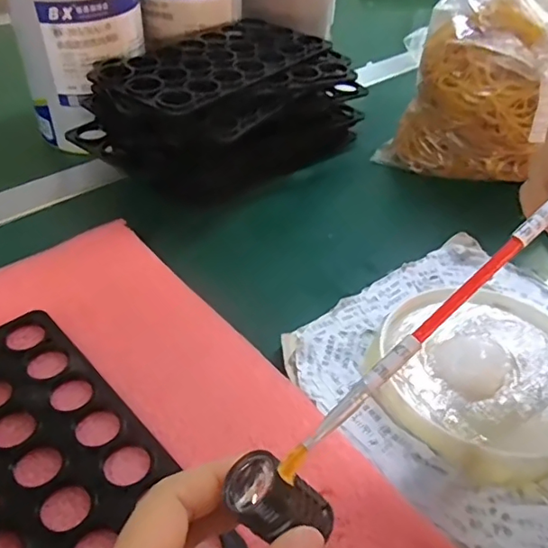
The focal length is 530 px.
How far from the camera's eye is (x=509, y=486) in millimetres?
258

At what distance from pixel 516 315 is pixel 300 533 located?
23.0cm

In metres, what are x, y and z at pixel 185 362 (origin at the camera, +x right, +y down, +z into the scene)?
(-0.050, 0.050, 0.289)

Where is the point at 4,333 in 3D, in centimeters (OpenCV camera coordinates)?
(-15.7, 3.5, 29.9)

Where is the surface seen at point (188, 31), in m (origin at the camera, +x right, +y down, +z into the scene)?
(-0.080, -0.223, 0.505)

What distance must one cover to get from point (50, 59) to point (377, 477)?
1.320ft

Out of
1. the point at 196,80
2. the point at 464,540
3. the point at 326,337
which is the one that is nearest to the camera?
the point at 464,540

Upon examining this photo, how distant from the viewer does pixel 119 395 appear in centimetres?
27.2

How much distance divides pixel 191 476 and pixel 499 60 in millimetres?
379

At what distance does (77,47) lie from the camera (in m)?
0.430

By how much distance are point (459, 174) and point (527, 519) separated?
0.303 m

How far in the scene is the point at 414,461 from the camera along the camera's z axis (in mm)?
264

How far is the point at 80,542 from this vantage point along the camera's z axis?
0.710 feet

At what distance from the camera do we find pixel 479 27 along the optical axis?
1.422 feet

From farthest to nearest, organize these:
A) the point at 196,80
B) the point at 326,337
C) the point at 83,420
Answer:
the point at 196,80, the point at 326,337, the point at 83,420

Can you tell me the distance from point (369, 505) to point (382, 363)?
9.8 cm

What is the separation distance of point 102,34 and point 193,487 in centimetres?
38.6

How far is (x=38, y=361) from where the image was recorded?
0.932 ft

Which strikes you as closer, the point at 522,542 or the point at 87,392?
the point at 522,542

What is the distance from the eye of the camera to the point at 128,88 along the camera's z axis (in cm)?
39.1

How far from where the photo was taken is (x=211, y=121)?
0.378 meters

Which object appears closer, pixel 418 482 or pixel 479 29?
pixel 418 482

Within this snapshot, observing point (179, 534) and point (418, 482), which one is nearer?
point (179, 534)
